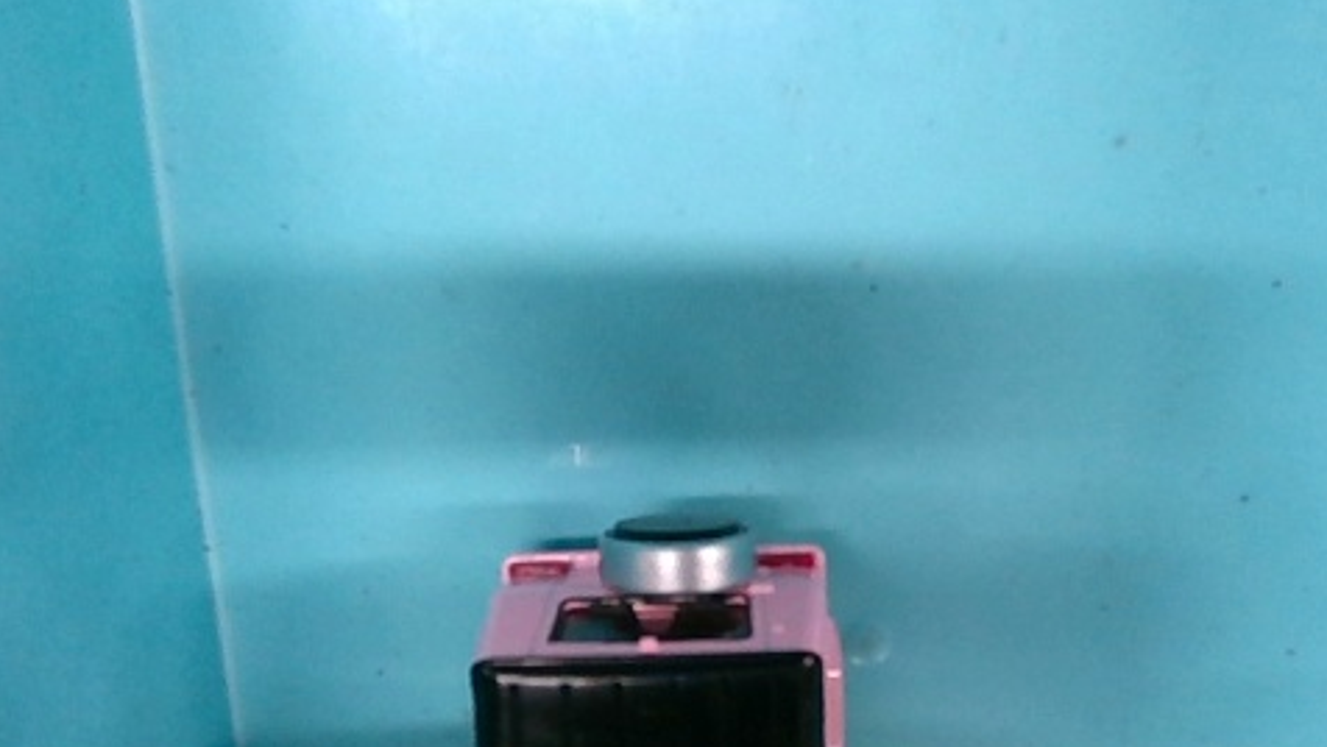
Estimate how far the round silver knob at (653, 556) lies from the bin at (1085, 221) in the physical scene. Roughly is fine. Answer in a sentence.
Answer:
The actual distance between the bin at (1085, 221) and the round silver knob at (653, 556) is close to 3 inches.
